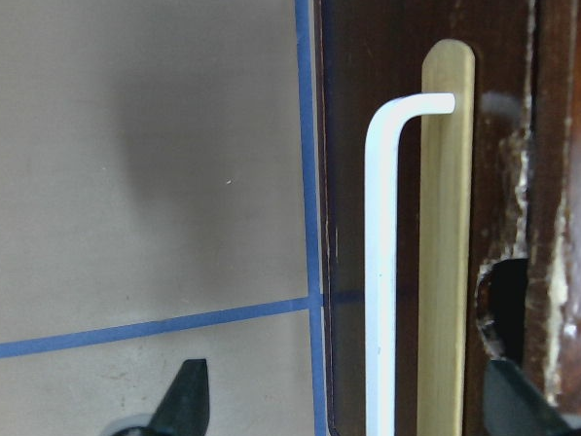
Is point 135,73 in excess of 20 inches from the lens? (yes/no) No
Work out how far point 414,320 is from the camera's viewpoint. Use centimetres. 20.5 centimetres from the camera.
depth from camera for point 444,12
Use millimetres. The camera is 177 millimetres from point 444,12.
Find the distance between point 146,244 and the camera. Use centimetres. Roughly 30.8 centimetres from the viewpoint.
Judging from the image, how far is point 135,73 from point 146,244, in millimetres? Approximately 111 millimetres.
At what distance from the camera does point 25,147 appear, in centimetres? Approximately 28.0 centimetres.
